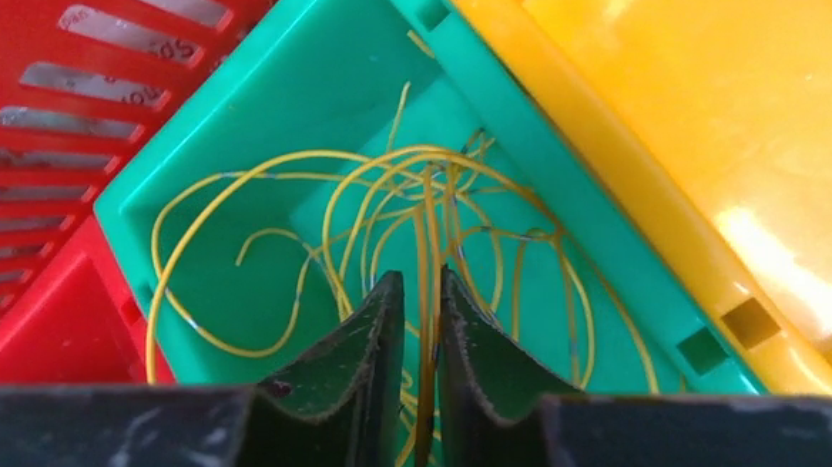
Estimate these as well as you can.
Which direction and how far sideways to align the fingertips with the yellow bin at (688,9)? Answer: Looks like 3.3 inches right.
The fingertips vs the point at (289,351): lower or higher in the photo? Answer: The fingertips are higher in the photo.
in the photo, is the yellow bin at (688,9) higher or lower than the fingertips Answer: In the photo, the yellow bin at (688,9) appears higher than the fingertips.
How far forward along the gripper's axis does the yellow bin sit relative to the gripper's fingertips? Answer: Estimated 3.1 inches.
